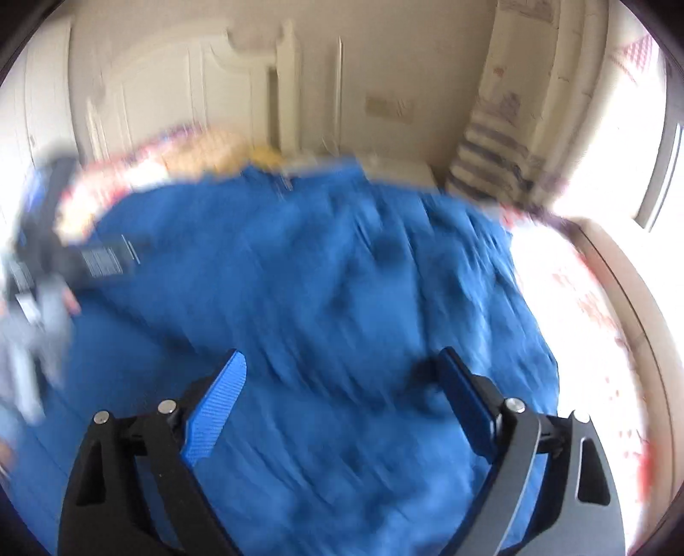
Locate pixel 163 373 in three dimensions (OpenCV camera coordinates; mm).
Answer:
(-114, 59, 133)

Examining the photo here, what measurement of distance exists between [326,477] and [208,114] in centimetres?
124.5

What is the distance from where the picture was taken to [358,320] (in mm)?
140

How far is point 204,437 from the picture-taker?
0.07m

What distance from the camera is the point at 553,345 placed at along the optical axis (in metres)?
0.18

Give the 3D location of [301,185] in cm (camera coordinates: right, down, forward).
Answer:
(-4.9, -11.6, 30.0)

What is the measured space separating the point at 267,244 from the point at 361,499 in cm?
17.0

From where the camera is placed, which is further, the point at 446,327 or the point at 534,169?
the point at 534,169

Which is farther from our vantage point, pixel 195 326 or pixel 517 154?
pixel 517 154

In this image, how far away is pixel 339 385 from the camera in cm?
12.7

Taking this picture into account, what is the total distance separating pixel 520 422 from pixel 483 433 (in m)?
0.01

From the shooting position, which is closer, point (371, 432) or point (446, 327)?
point (371, 432)

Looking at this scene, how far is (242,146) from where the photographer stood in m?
0.90

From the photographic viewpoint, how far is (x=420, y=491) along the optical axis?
3.74 inches

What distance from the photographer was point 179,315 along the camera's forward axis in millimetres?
145

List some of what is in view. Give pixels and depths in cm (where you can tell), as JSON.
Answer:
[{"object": "bright window ledge", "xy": [619, 278]}, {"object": "jacket", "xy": [321, 278], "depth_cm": 16.0}]

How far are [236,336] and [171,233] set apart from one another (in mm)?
126

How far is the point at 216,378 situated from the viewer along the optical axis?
8.4cm
